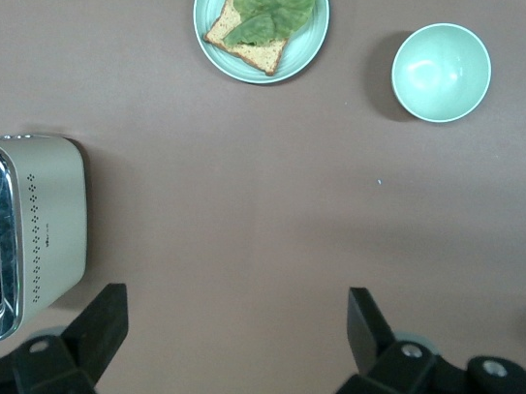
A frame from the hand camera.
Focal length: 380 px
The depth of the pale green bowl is 54.8 centimetres.
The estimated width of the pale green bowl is 13.0 centimetres.
